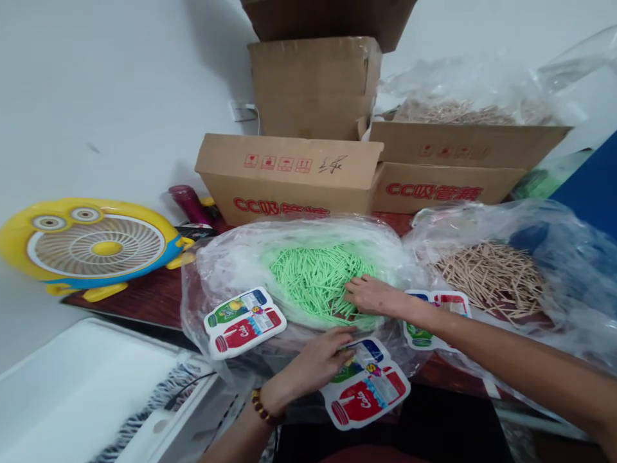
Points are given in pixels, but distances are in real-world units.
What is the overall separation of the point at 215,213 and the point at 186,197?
0.136 m

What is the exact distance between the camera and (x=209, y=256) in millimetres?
479

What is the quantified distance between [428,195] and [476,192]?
0.151m

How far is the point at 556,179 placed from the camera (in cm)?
50.1

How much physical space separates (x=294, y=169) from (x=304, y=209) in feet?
0.438

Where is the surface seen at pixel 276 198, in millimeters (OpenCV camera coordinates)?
(-85, -118, 556)

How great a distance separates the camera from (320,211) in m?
0.531

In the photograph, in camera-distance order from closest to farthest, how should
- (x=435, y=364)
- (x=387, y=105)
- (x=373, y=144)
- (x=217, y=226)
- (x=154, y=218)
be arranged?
(x=435, y=364) → (x=373, y=144) → (x=154, y=218) → (x=217, y=226) → (x=387, y=105)

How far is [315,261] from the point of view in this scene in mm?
513

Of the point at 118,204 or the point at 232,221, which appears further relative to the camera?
the point at 232,221

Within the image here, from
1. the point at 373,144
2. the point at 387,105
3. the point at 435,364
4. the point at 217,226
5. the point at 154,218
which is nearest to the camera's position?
the point at 435,364

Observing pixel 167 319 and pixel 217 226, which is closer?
pixel 167 319

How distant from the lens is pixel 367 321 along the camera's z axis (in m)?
0.391

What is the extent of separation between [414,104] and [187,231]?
897 millimetres

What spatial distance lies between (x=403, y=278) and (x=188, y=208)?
69.7cm

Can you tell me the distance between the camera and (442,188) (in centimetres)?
64.3

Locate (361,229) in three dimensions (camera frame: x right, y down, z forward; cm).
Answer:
(12.2, -0.5, 45.5)

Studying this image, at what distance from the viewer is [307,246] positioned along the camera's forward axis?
41.5 cm

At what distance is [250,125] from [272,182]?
741 mm

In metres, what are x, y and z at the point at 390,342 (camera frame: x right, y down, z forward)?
(0.152, 0.272, 0.358)

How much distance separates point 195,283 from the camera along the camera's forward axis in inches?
20.01

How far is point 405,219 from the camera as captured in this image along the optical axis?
751 mm

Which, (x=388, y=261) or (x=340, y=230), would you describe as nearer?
(x=388, y=261)
